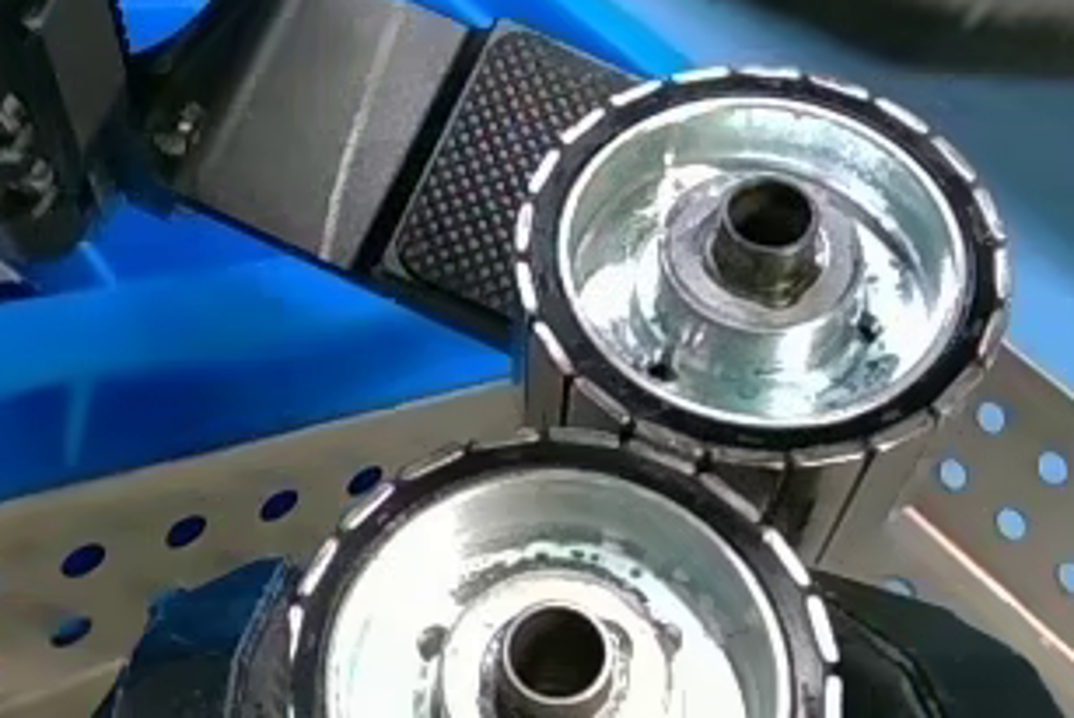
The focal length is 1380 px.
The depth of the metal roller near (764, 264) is 8.9 centimetres.
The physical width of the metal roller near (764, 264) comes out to 3.3 centimetres.
